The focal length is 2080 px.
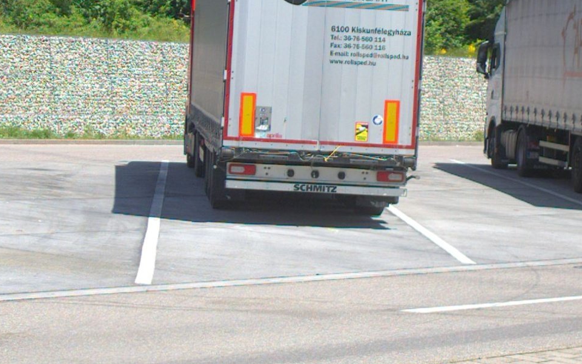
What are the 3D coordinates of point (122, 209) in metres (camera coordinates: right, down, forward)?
(-2.29, 0.37, 28.26)

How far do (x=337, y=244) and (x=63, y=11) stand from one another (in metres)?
32.4

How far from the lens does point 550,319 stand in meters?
16.0

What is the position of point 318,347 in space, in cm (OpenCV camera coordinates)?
(18, 108, 1363)

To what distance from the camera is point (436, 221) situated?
2876 centimetres

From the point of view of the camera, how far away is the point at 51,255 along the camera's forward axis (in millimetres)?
21428

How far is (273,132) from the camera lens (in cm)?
2663

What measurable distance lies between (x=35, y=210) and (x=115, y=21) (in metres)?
30.4

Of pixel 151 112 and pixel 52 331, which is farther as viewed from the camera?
pixel 151 112

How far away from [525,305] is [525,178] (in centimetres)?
2370

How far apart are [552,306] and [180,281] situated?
3835mm

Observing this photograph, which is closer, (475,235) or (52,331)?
(52,331)

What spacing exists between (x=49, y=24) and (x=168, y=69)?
3.42m

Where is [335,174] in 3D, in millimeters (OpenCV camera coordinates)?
(572, -94, 26993)

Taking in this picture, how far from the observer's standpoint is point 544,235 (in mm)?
27013

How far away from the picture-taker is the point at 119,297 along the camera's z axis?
57.9 ft

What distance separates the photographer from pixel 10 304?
16.8 m

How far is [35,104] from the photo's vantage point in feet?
171

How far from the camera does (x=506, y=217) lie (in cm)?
3024

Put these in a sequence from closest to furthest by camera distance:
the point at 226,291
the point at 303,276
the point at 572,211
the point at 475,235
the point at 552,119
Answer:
the point at 226,291, the point at 303,276, the point at 475,235, the point at 572,211, the point at 552,119

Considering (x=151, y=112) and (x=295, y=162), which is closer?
(x=295, y=162)

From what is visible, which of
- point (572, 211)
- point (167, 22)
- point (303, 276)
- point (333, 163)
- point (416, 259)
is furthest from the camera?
point (167, 22)

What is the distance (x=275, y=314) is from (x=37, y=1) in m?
39.9
